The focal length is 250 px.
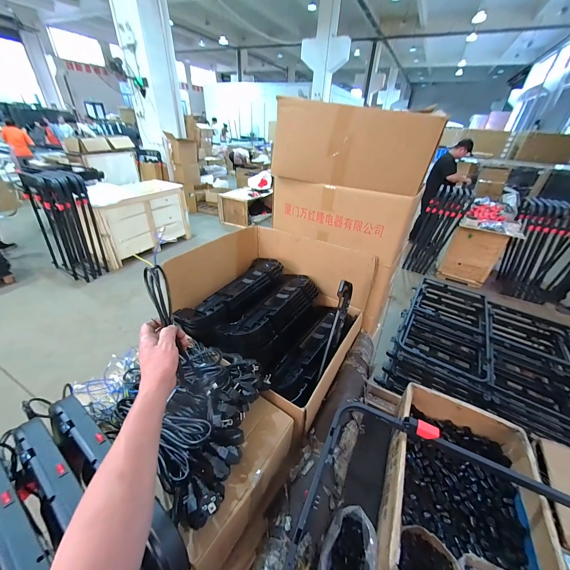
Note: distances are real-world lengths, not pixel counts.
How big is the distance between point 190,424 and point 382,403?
0.793 metres

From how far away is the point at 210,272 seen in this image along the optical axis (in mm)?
1044

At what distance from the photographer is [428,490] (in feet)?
2.434

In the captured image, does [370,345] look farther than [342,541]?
Yes

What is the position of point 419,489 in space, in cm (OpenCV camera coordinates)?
(40.3, 61.2, 74.6)

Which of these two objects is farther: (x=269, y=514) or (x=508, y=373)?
(x=508, y=373)

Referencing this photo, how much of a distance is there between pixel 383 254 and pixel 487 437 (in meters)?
0.695

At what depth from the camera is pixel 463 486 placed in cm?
73.4

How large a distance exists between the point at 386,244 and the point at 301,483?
760 millimetres

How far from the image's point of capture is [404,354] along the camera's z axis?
151.1 centimetres

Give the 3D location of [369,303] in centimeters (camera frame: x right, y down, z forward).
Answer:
(35.0, 7.7, 102.5)

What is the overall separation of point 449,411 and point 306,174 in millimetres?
971

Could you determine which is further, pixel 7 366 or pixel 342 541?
pixel 7 366

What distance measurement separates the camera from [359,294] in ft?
3.352

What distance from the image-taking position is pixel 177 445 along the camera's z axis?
0.562m

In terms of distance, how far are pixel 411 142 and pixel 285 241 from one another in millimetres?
568

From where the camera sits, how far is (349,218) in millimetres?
917

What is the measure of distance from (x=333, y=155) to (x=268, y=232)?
41.1 cm

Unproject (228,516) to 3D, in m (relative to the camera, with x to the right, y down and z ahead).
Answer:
(-0.116, 0.474, 0.508)

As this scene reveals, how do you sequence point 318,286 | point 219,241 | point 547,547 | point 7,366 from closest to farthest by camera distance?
point 547,547, point 219,241, point 318,286, point 7,366

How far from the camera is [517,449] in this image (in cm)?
74.6

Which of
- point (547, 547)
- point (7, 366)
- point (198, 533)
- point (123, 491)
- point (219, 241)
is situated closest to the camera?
point (123, 491)

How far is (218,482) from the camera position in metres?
0.533
